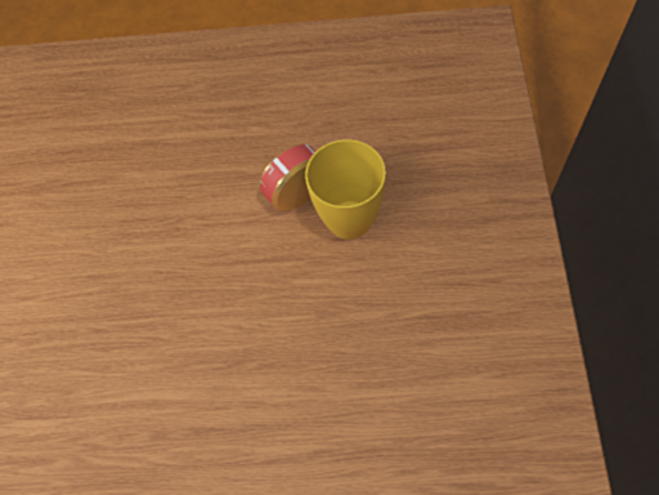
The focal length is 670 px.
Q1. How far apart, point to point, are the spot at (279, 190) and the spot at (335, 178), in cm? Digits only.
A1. 7.2

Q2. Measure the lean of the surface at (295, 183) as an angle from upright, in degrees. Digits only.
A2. 1

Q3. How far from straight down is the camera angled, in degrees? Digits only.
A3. 26

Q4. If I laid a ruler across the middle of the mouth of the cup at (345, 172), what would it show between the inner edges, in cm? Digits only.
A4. 8.6

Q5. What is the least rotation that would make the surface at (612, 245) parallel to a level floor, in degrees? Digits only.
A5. 90

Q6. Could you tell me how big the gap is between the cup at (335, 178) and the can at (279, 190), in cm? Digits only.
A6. 1.3

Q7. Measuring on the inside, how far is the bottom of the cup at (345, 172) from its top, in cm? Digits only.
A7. 11.0

